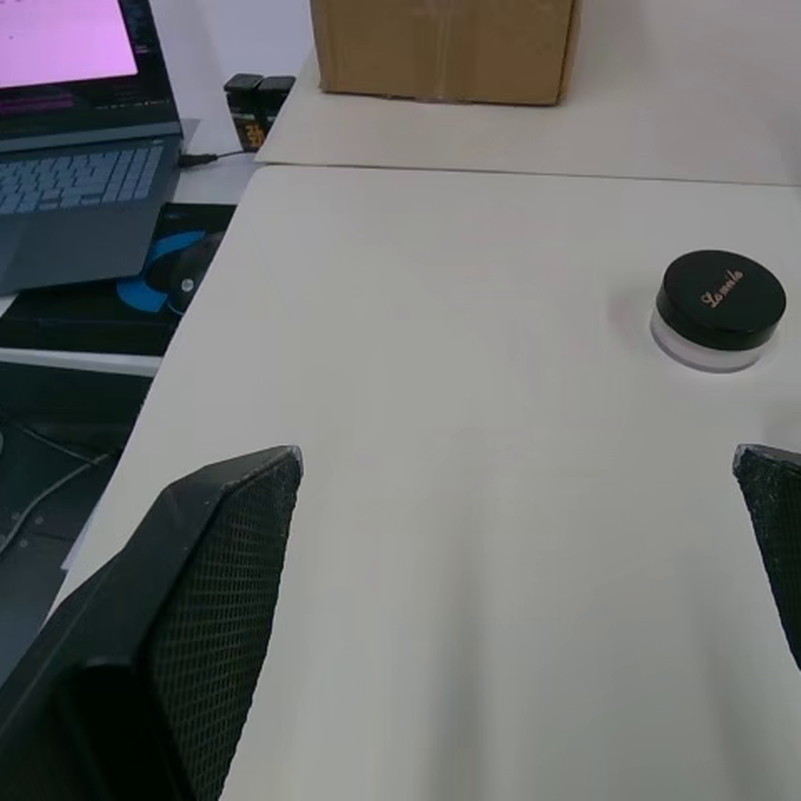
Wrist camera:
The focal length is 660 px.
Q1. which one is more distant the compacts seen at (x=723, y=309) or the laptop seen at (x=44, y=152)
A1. The laptop

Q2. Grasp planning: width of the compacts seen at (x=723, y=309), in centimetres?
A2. Approx. 5.0 centimetres

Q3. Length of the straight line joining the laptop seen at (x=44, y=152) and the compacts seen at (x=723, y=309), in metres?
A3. Approx. 0.717 metres

